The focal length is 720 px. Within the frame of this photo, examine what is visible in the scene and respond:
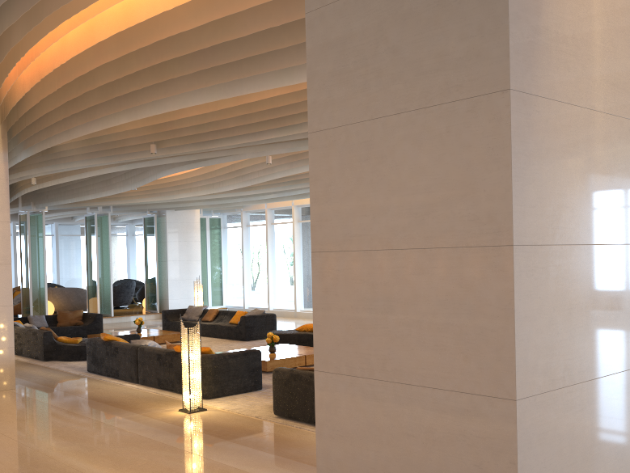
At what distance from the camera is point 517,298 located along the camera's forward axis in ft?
9.35

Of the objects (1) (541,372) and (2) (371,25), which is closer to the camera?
(1) (541,372)

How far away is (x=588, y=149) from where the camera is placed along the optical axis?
326 cm

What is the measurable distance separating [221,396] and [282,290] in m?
13.6

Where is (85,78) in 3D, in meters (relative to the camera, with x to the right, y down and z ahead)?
(-2.54, -1.74, 8.18)

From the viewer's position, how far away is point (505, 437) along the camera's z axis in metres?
2.86

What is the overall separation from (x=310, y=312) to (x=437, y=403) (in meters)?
18.8

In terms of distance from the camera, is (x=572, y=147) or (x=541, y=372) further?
(x=572, y=147)

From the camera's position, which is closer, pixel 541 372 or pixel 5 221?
pixel 541 372

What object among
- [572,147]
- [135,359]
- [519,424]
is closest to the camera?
[519,424]

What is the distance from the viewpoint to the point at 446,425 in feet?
10.2

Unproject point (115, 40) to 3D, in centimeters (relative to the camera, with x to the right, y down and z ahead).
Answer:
(-194, -190, 718)

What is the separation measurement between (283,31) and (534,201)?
390cm

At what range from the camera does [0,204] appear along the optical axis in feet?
35.6

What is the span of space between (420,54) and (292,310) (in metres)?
19.7

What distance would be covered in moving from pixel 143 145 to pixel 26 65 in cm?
334

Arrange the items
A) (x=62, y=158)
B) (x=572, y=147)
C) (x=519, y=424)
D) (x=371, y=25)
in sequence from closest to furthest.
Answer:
(x=519, y=424), (x=572, y=147), (x=371, y=25), (x=62, y=158)

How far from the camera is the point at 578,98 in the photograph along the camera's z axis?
10.6 ft

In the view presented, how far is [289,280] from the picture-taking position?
22.9 m

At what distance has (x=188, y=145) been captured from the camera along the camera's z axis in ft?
36.1

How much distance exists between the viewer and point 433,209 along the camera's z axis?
3160 mm

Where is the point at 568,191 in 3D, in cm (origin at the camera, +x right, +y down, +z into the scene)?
(112, -20, 314)

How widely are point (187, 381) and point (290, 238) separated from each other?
14.2 meters
